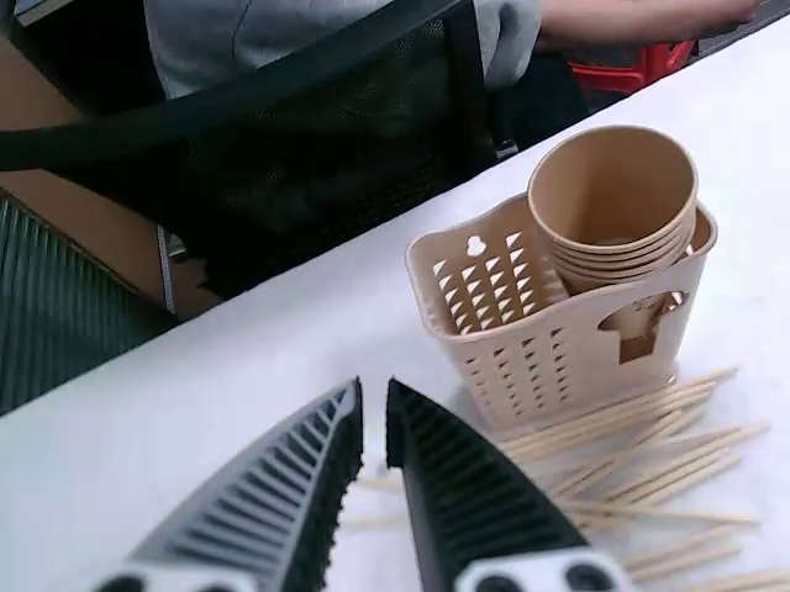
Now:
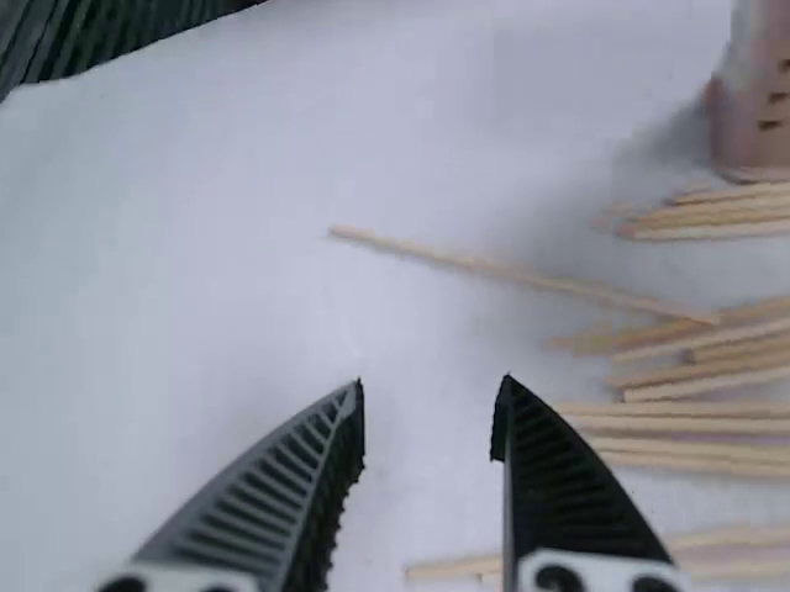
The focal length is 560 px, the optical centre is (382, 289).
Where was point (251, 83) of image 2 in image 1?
[173, 423]
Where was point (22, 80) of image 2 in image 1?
out of view
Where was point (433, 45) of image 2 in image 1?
[299, 375]
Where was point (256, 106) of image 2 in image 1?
[182, 442]
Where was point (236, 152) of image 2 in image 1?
[176, 484]
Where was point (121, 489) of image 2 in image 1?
out of view
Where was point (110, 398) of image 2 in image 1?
out of view
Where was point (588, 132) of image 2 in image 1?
hidden
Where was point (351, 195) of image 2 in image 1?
hidden
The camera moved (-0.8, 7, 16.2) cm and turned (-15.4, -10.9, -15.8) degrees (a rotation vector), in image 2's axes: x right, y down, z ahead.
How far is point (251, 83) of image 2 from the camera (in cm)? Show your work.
Match in image 1: (173, 423)
Lens distortion: small
Corrected for the turn = (173, 423) rotated by (15.4, 10.9, 15.8) degrees = (283, 225)
Shift in y = 225 − 83 = 142 px
Pixels from centre = 225 − 289 = -64 px
Depth = (focal length × move down − pixels from centre × move ahead) ÷ shift = (560 × 7 − (-64) × 16.2) ÷ 142 = (3920 − (-1036.8)) ÷ 142 = 4956.8 ÷ 142 = 34.9 cm
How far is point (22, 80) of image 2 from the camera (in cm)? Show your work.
Match in image 1: out of view, so can't triangulate
Depth by eye ≈ 50.9 cm
